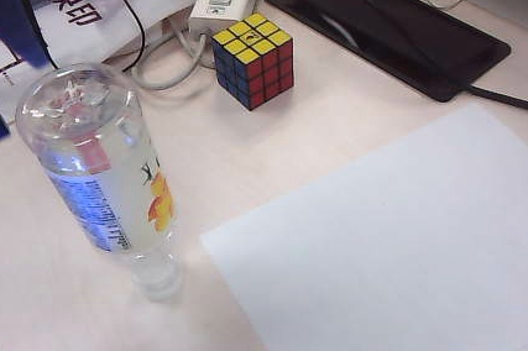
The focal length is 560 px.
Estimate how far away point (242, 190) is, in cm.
51.2
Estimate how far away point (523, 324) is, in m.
0.415
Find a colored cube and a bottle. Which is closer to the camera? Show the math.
Colored cube: at (252, 50), depth ≈ 53.2 cm
Bottle: at (79, 120), depth ≈ 29.0 cm
Comparison: 29.0 < 53.2
Closer: bottle
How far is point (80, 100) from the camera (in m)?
0.295
